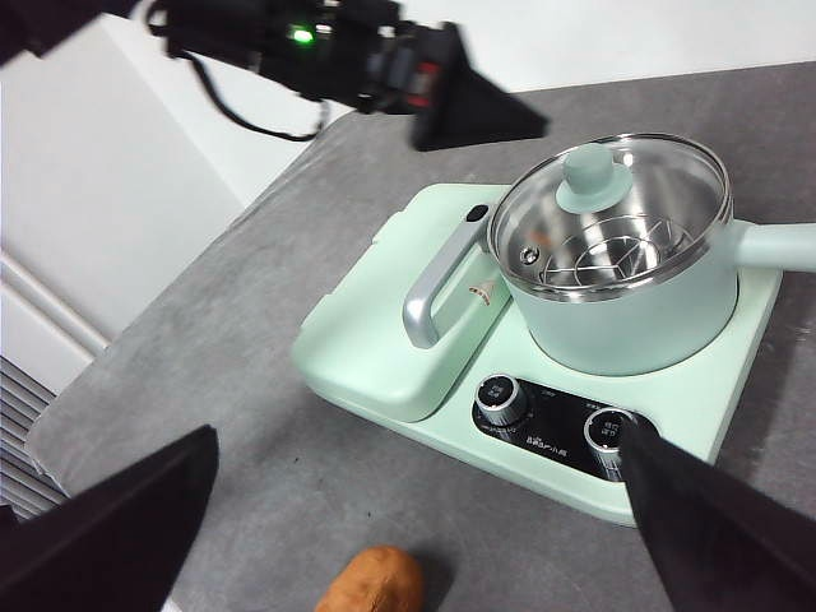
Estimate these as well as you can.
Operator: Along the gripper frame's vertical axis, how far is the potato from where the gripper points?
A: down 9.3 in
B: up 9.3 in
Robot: A
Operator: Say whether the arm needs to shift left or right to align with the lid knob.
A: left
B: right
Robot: B
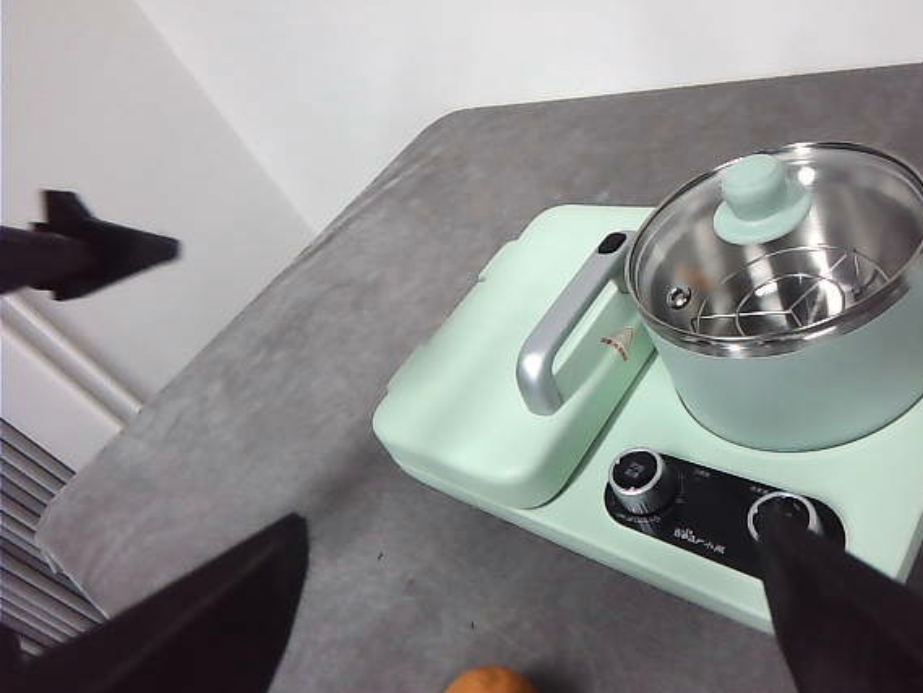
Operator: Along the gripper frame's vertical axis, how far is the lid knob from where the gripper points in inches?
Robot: Up 0.5 in
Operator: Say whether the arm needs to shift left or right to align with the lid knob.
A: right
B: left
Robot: A
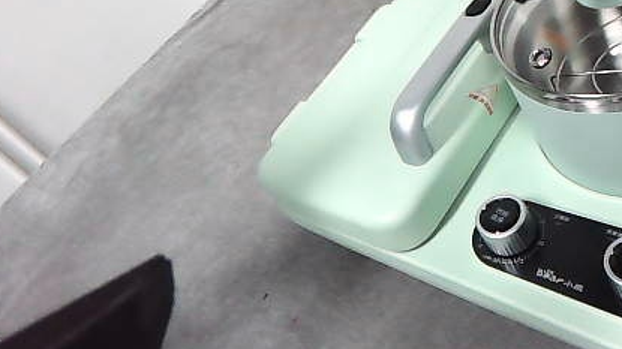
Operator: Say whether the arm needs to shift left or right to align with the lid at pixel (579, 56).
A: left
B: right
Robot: B
